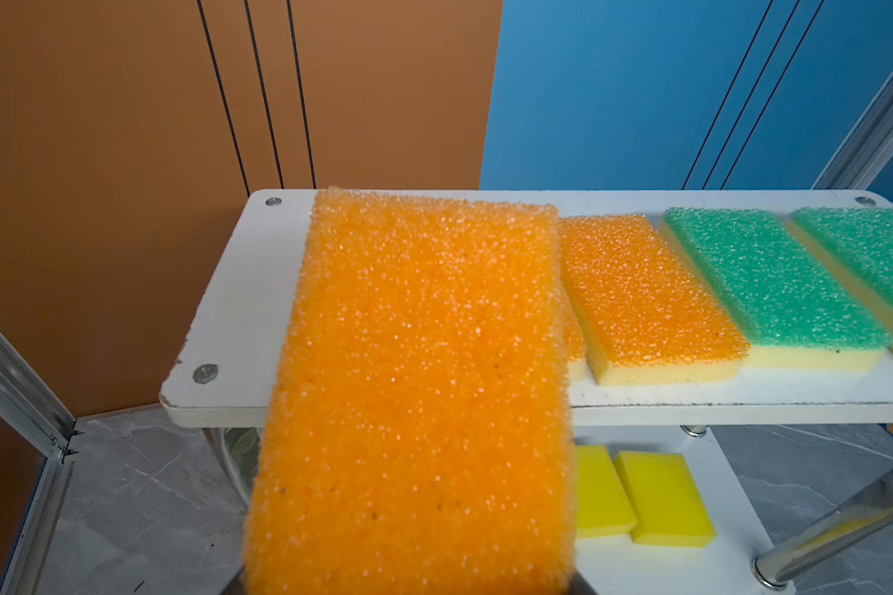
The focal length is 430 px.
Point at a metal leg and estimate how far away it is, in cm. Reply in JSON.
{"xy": [871, 509], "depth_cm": 31.9}
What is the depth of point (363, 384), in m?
0.10
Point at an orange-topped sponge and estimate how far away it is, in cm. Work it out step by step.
Location: (412, 520)
Edges: (260, 455), (572, 455)
Size in pixels = 572 − 260 = 312 px
True size ≈ 6.7 cm
Distance from the camera = focal length × true size / size in pixels = 430 × 6.7 / 312 = 9.2 cm
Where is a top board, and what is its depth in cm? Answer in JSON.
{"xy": [217, 385], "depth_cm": 20.8}
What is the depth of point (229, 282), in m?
0.26
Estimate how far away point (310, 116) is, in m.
0.43
